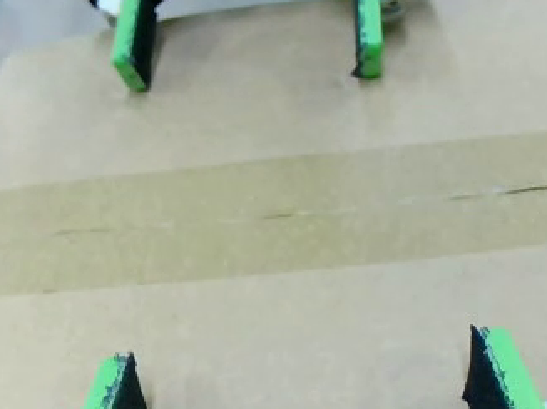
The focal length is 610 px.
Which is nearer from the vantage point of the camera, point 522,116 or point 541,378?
point 541,378

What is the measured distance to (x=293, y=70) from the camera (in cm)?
23.3

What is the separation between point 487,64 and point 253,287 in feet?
0.426

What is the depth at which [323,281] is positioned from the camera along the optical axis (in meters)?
0.171

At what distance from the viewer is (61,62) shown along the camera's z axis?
261mm

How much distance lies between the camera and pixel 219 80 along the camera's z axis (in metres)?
0.235

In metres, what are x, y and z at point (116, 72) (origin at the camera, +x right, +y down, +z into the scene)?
(-0.066, -0.056, 0.248)

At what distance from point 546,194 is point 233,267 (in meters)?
0.101

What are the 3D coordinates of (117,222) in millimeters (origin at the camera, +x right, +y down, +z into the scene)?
(-51, 6, 195)

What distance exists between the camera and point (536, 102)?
20.8 centimetres

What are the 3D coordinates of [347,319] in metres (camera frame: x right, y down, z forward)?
(0.020, 0.031, 0.163)

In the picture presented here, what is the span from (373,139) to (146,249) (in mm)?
84

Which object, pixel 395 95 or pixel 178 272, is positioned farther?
pixel 395 95

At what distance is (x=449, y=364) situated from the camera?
148mm

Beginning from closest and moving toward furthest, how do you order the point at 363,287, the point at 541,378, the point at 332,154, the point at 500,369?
the point at 500,369
the point at 541,378
the point at 363,287
the point at 332,154

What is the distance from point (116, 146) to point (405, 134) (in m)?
0.104

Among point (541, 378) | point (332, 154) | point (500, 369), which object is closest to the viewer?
point (500, 369)

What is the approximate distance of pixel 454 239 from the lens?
17.5cm

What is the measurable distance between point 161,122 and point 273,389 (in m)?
0.114

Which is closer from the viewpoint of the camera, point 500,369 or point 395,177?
point 500,369

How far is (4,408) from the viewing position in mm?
153

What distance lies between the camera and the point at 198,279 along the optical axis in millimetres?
176

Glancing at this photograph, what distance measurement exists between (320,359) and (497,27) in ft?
0.533
